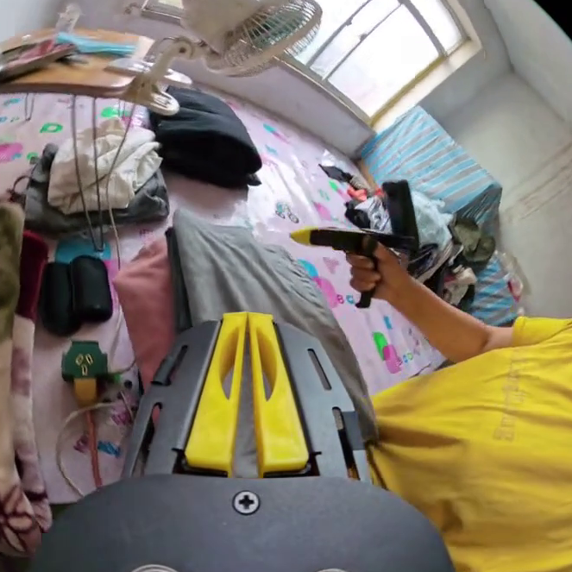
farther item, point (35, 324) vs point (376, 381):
point (376, 381)
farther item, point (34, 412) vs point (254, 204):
point (254, 204)
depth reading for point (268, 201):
1017mm
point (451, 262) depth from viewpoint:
1564mm
